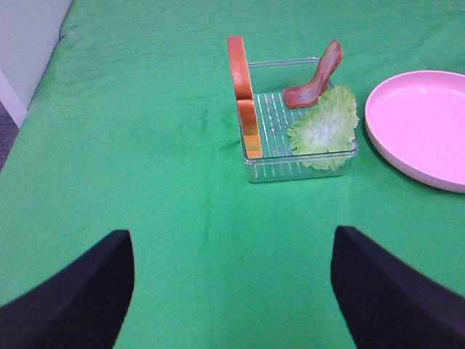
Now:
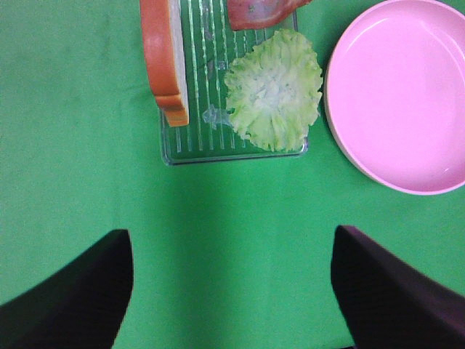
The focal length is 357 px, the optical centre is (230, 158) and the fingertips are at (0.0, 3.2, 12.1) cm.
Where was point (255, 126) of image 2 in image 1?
[315, 155]
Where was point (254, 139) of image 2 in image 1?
[316, 163]
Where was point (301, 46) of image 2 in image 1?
[337, 91]
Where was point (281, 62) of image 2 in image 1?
[326, 111]
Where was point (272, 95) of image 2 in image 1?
[324, 134]
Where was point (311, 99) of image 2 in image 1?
[351, 113]
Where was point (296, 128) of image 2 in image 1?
[345, 141]
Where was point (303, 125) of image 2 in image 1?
[350, 134]
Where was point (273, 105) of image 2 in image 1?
[326, 140]
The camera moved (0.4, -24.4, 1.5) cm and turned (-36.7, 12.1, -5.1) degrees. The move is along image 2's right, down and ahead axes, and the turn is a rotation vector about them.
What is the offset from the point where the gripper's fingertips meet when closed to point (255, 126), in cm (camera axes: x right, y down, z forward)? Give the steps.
Match in image 1: (315, 155)
Lens distortion: small
Corrected for the turn = (315, 155) rotated by (36.7, -12.1, 5.1) degrees = (258, -102)
Shift in y = -102 - 126 = -228 px
Pixels from centre = -102 - 158 = -260 px
Depth = (focal length * move down - pixels from centre * move ahead) / shift = (357 * (-24.4) - (-260) * 1.5) / (-228) = (-8710.8 - (-390)) / (-228) = -8320.8 / (-228) = 36.5 cm
Right of the camera = (x - centre x) * depth / focal length = (255 - 230) * 36.5 / 357 = 2.6 cm
Down from the camera = (y - centre y) * depth / focal length = (126 - 158) * 36.5 / 357 = -3.3 cm
From the fingertips = (right, down, depth) - fingertips = (2.6, -3.3, 36.5) - (0.0, 3.2, 12.1) = (2.6, -6.5, 24.4) cm
Between the fingers? no
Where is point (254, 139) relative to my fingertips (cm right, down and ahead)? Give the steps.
Match in image 1: (316, 163)
Lens distortion: small
Corrected for the turn = (316, 163) rotated by (36.7, -12.1, 5.1) degrees = (257, -90)
Shift in y = -90 - 139 = -229 px
Pixels from centre = -90 - 158 = -248 px
Depth = (focal length * move down - pixels from centre * move ahead) / shift = (357 * (-24.4) - (-248) * 1.5) / (-229) = (-8710.8 - (-372)) / (-229) = -8338.8 / (-229) = 36.4 cm
Right of the camera = (x - centre x) * depth / focal length = (254 - 230) * 36.4 / 357 = 2.4 cm
Down from the camera = (y - centre y) * depth / focal length = (139 - 158) * 36.4 / 357 = -1.9 cm
From the fingertips = (right, down, depth) - fingertips = (2.4, -1.9, 36.4) - (0.0, 3.2, 12.1) = (2.4, -5.1, 24.3) cm
Between the fingers? no
